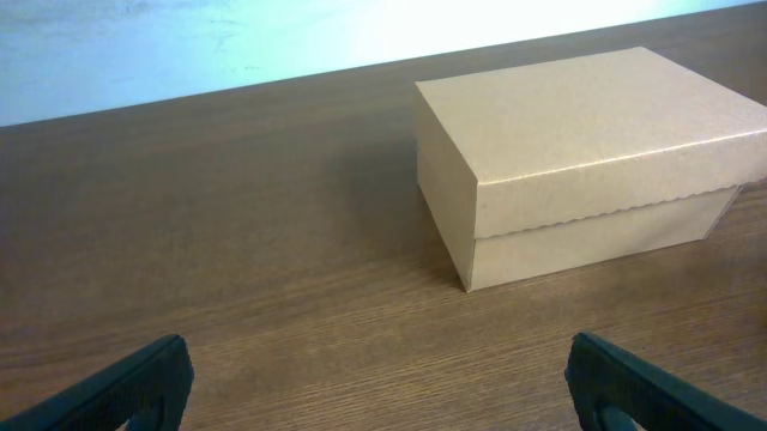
**Lateral shift needed to align the end effector with the lid located at (601, 133)? Use inches.**
5.2 in right

**From the hand camera, give the lid located at (601, 133)'s vertical offset from the gripper centerline. Use inches.**
0.6 in up

**How far in front of the tool tip does the lid located at (601, 133) sit along the gripper's axis, ignoring sideways offset? Use inches.**
About 6.3 in

